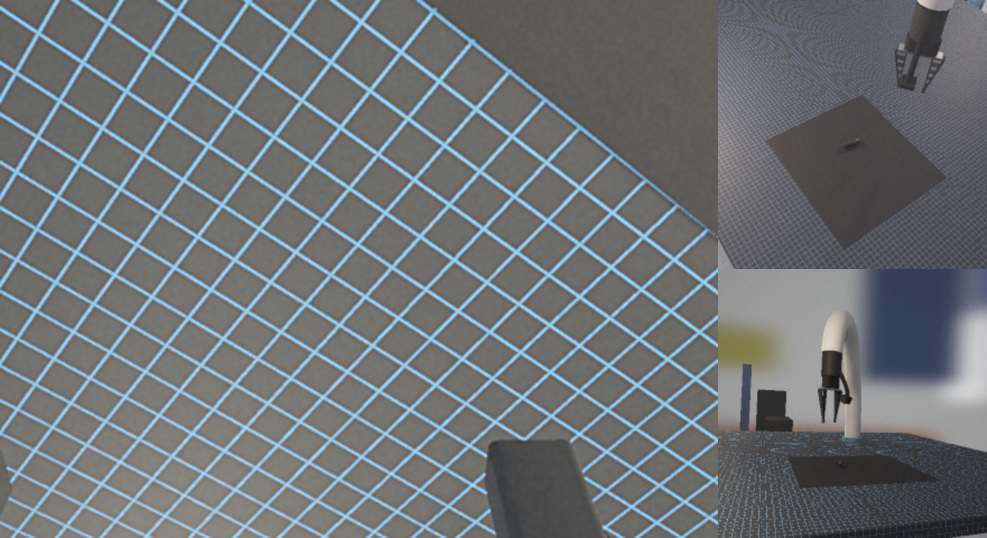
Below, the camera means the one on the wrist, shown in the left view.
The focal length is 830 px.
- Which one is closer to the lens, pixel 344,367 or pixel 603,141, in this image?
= pixel 603,141
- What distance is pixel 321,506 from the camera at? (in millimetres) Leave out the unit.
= 238
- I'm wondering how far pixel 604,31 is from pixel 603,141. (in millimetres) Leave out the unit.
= 24
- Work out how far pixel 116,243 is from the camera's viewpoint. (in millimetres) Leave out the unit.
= 192
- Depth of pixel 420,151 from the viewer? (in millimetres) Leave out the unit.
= 183
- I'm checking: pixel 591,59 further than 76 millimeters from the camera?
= yes
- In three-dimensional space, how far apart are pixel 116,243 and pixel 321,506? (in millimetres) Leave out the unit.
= 98
